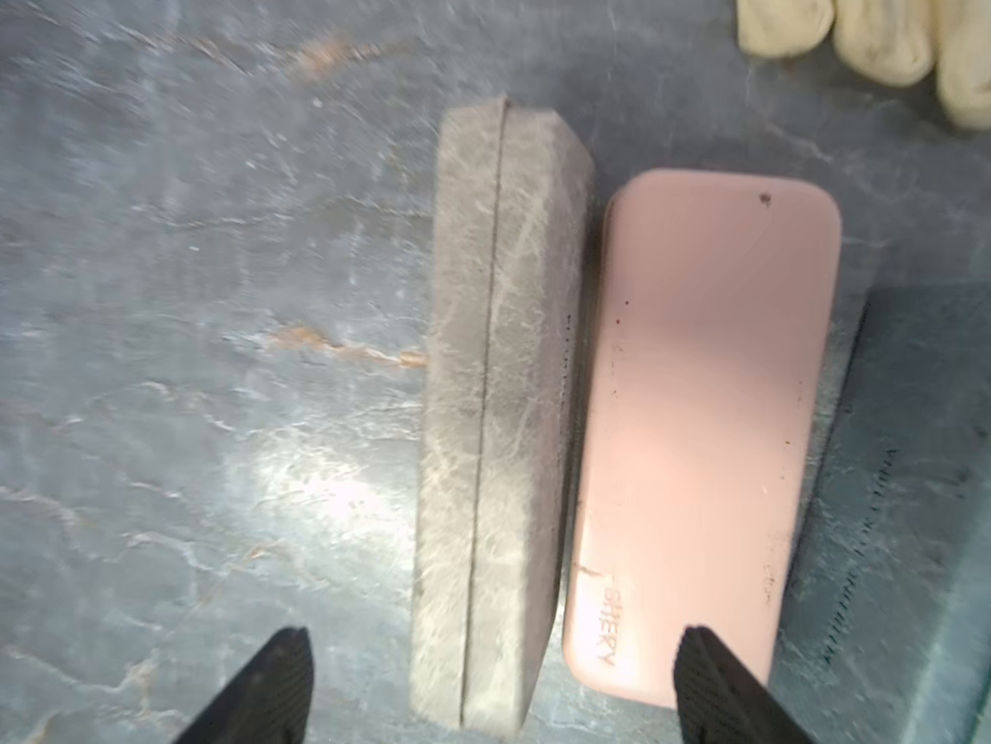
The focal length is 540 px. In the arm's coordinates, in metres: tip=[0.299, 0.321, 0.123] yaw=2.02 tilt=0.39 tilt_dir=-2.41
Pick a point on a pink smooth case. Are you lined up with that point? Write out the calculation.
Pink smooth case: at (720, 258)
Going straight down, the gripper lands at: (508, 547)
Gap right in the image ≈ 0.060 m
Gap up in the image ≈ 0.073 m
Image right, in the arm's axes = (cos(yaw), sin(yaw)) = (cos(2.02), sin(2.02)) = (-0.434, 0.901)
Image up, in the arm's axes = (-sin(yaw), cos(yaw)) = (-0.901, -0.434)
Move = gap right × image right + gap up × image up = 0.060 × (-0.434, 0.901) + 0.073 × (-0.901, -0.434) = (-0.092, 0.022) m
Target = tip + move = (0.299, 0.321) + (-0.092, 0.022) = (0.207, 0.343) m
Distance to move = √((-0.092)² + 0.022²) = 0.095 m
Lined up (within 0.02 m)? 0.095 ≥ 0.02, so no
